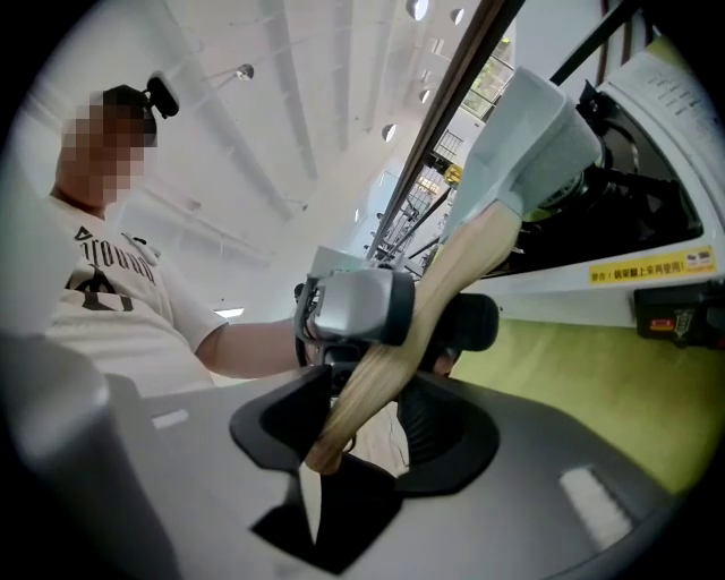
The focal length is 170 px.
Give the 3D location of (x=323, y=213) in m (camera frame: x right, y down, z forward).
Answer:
(-1.312, -2.036, 4.922)

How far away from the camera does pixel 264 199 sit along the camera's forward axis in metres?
3.323

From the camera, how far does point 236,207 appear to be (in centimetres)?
265.6

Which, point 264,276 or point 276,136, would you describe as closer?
point 276,136

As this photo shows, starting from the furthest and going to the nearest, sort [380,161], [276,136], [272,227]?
1. [380,161]
2. [272,227]
3. [276,136]

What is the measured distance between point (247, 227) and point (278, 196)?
1119 millimetres

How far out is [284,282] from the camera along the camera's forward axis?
15.376 ft

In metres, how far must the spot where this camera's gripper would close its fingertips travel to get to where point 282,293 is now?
5.175

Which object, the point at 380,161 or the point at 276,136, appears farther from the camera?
the point at 380,161

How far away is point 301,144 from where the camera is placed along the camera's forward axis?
11.080ft

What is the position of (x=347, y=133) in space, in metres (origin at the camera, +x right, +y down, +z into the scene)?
(-0.625, -4.754, 4.487)

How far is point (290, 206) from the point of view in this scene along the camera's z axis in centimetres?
440.3

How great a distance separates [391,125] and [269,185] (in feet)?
11.202

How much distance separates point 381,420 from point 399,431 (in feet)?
1.182

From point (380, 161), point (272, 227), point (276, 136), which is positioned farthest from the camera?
point (380, 161)

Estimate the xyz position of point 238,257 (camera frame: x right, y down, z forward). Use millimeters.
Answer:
(-2852, -504, 3271)

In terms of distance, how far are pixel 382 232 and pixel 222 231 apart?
2.830 m

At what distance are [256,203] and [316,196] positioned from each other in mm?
2061

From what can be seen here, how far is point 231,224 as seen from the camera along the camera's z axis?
2.735m

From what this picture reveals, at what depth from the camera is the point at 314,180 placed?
4.758 meters

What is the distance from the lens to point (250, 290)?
13.883ft

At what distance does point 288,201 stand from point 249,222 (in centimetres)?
136.4

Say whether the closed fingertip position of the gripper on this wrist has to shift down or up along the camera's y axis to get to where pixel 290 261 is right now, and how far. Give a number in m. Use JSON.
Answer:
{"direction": "up", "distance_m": 0.618}

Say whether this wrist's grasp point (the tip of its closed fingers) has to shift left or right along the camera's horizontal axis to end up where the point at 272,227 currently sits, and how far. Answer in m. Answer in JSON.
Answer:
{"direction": "left", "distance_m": 2.496}

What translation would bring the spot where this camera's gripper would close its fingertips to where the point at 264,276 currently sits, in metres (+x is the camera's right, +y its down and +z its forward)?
(-2.929, -0.151, 4.385)

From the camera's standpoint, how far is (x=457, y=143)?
224.78 inches
